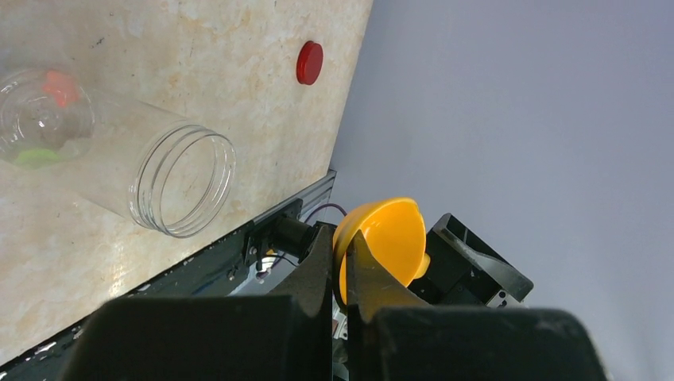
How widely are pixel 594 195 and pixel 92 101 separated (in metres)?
0.856

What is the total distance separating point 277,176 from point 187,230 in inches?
15.29

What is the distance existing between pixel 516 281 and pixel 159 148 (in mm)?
298

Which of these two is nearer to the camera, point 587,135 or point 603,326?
point 587,135

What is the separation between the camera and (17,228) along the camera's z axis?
22.0cm

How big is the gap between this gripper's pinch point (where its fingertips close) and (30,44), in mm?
209

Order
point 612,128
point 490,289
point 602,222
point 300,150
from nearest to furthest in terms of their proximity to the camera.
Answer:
1. point 490,289
2. point 300,150
3. point 612,128
4. point 602,222

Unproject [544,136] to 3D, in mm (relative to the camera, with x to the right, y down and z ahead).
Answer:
(428, -114, 721)

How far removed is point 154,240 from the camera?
346 millimetres

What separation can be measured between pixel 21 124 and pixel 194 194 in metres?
0.118

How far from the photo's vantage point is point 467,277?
31.6 cm

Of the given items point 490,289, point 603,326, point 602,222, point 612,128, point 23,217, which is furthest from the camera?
point 603,326

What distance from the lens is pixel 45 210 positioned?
9.17 inches

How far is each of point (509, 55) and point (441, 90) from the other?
151 millimetres

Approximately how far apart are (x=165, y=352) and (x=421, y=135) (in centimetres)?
81.3

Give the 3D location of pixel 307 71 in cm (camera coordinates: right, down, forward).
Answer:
(-5.2, -17.8, 51.1)

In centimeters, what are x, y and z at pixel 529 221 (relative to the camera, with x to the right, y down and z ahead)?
(42.2, 6.9, 77.0)

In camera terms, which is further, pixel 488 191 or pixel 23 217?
pixel 488 191

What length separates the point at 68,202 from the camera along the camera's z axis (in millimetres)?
246

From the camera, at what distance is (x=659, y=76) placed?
635mm

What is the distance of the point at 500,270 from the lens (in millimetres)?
297

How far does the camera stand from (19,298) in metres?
0.238

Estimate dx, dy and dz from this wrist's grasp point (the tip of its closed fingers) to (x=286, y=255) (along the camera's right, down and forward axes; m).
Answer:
(-0.118, 0.117, 0.575)

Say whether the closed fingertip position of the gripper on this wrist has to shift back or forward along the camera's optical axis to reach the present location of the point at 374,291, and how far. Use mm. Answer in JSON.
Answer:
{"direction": "back", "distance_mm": 69}

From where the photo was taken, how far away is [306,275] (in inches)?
3.60

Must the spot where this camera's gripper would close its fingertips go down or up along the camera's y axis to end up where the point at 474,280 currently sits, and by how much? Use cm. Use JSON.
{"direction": "down", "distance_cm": 6.3}

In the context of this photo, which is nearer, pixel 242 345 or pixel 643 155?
pixel 242 345
